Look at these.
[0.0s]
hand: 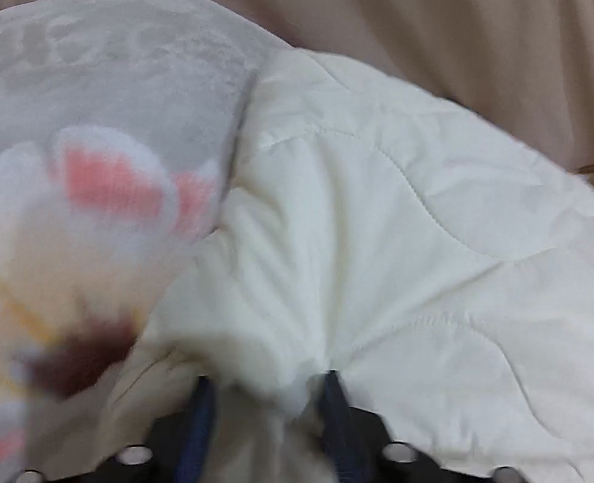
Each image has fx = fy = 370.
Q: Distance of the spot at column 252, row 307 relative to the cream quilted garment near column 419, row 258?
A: ~8 centimetres
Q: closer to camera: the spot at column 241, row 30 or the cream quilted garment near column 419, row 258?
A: The cream quilted garment near column 419, row 258
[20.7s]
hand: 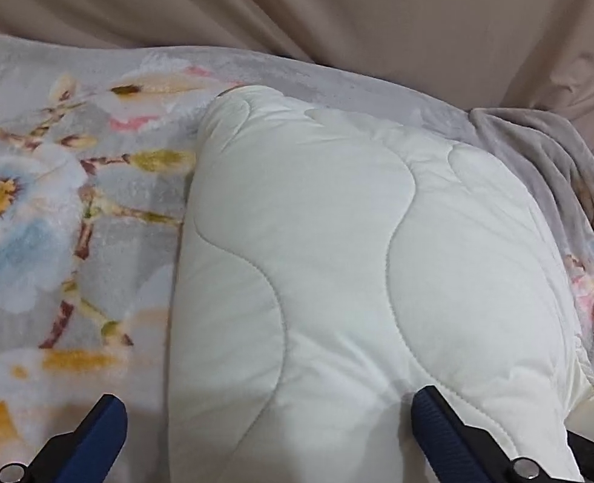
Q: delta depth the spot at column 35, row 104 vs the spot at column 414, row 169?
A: ~13 centimetres
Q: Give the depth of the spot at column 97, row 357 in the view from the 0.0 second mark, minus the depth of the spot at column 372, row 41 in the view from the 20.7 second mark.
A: -37 centimetres
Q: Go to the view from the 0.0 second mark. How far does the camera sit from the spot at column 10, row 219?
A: ~15 centimetres
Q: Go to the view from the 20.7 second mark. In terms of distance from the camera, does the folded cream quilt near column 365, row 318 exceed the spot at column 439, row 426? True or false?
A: True
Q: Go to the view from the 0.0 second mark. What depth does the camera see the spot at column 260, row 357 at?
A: ~12 centimetres
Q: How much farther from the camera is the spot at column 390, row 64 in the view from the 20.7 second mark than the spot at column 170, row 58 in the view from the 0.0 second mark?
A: 31 centimetres
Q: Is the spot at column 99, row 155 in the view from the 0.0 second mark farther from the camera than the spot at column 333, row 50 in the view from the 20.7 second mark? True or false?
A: False
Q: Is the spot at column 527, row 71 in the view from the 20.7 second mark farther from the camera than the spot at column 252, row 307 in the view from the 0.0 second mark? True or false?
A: True
